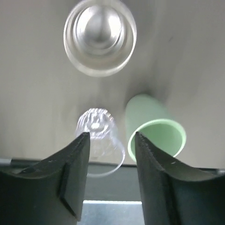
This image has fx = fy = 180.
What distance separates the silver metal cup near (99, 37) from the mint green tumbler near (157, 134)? 178 mm
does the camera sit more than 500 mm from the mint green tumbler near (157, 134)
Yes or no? no
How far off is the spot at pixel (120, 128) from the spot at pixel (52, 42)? 193 mm
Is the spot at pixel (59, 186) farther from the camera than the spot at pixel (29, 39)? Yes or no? no
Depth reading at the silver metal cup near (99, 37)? 271 mm
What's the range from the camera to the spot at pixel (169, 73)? 311 mm
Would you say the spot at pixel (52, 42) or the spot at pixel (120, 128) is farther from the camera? the spot at pixel (120, 128)
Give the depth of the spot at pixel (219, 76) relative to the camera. 321 mm
